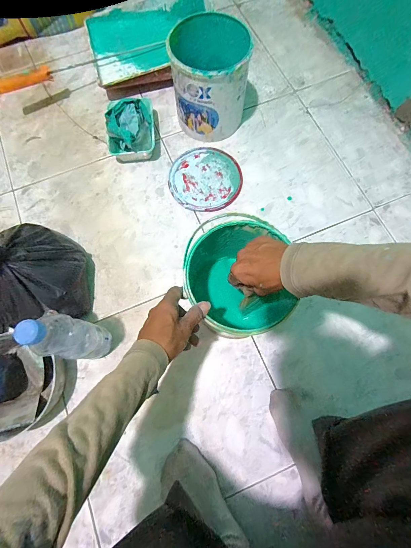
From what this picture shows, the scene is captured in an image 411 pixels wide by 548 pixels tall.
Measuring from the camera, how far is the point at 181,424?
0.522m

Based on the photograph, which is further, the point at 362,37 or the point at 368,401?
the point at 362,37

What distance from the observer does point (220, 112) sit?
622mm

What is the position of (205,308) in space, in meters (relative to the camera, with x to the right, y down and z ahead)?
(0.000, 0.051, 0.390)

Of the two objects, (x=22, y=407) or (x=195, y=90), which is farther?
(x=195, y=90)

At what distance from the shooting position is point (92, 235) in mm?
633

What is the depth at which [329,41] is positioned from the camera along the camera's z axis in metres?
0.793

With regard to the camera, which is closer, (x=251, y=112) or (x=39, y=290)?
(x=39, y=290)

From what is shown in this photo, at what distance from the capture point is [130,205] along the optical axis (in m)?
0.650

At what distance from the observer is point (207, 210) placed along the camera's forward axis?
64.3cm

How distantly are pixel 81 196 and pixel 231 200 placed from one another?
373 mm

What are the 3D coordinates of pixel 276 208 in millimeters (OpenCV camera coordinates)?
(173, -158, 647)

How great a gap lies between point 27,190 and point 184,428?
2.198ft

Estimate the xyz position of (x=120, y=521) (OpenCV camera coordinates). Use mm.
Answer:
(-153, 446, 480)

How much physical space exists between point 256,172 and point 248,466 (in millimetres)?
646

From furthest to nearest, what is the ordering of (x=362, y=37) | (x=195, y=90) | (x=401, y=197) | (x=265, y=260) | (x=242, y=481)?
(x=362, y=37), (x=401, y=197), (x=195, y=90), (x=242, y=481), (x=265, y=260)

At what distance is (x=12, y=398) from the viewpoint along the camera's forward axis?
524 mm

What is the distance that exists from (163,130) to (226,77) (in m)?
0.239

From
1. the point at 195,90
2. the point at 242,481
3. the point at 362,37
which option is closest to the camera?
the point at 242,481

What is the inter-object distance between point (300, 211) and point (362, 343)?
32.4 centimetres

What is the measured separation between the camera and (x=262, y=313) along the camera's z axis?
536 millimetres

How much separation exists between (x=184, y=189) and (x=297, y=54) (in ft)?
1.835

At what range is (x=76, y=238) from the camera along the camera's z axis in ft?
2.090
